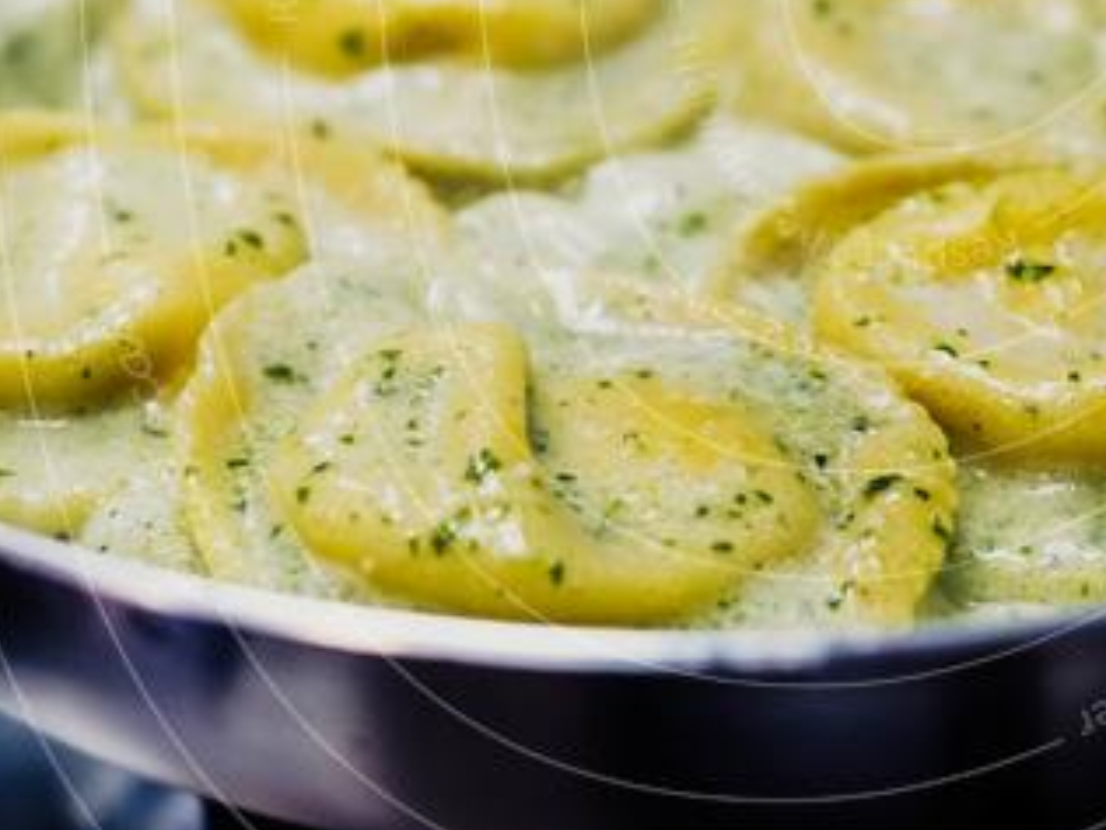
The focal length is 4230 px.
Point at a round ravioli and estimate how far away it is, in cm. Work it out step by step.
Pixel: (551, 453)
Opposite edges: (180, 411), (950, 502)
Span in pixels = sqrt((950 - 180)^2 + (502 - 411)^2) = 775 px
Real span ≈ 9.3 cm
Distance = focal length * real span / span in pixels = 4230 * 9.3 / 775 = 50.8 cm
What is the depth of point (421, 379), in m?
0.51
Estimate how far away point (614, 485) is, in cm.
50.5
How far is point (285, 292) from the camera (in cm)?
53.6
